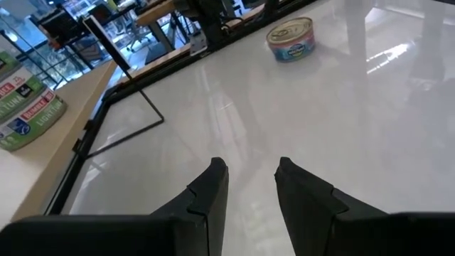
**In this image, how far are the gripper's fingertips from the top can at x=293, y=29?
A) 382 mm
B) 187 mm**
A

